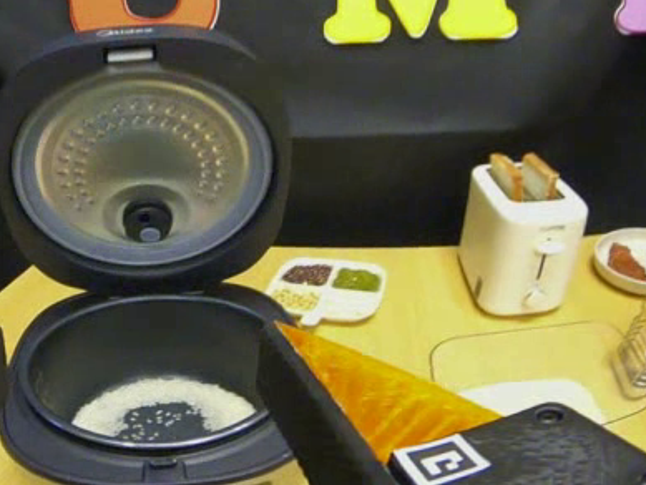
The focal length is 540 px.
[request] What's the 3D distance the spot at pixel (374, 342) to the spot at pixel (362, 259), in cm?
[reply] 23.8 cm.
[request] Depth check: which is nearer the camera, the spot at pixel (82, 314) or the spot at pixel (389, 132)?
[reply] The spot at pixel (82, 314).
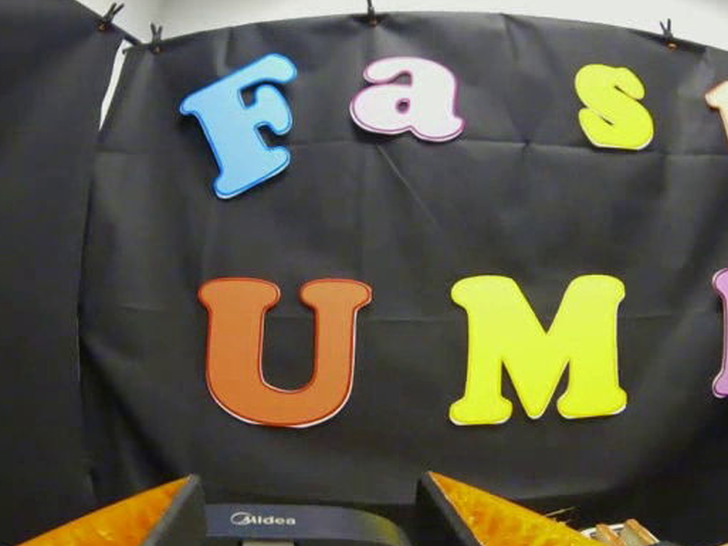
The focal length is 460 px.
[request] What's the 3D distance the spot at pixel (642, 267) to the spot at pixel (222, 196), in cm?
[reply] 88.6 cm.
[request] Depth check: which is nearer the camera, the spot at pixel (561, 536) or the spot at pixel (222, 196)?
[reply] The spot at pixel (561, 536).
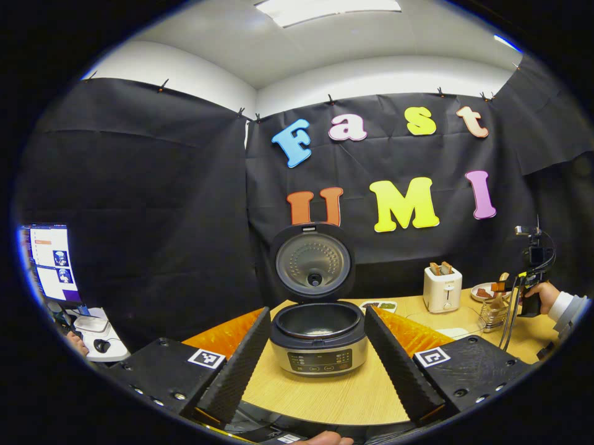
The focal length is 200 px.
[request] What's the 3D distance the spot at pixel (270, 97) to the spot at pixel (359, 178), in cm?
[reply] 206.0 cm.
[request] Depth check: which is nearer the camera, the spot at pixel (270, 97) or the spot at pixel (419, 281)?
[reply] The spot at pixel (419, 281).
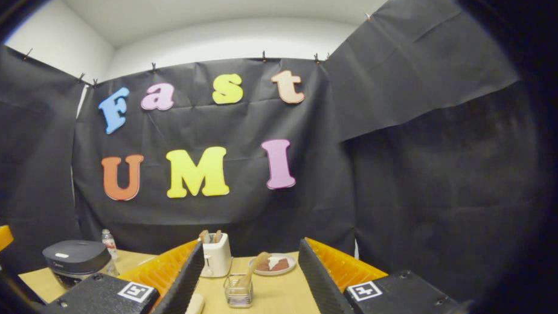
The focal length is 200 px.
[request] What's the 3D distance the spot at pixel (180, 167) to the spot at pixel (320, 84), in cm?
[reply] 113.2 cm.
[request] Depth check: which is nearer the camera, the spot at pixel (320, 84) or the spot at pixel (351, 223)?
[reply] The spot at pixel (351, 223).
